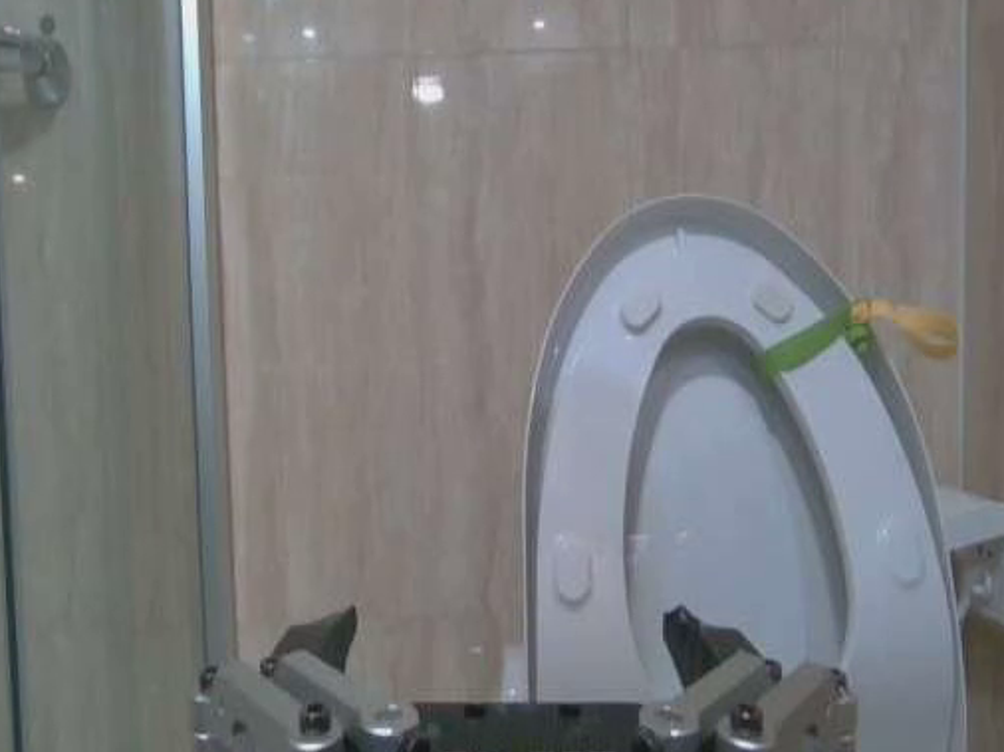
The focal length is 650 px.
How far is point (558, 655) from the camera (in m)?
0.584
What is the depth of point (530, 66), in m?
0.935
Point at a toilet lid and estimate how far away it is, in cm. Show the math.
Location: (760, 502)
Edges: (524, 519), (935, 511)
Size in pixels = sqrt((935 - 524)**2 + (519 - 511)**2) = 411 px
True size ~ 37.7 cm
Distance = focal length * true size / size in pixels = 650 * 37.7 / 411 = 59.6 cm
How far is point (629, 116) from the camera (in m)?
0.932
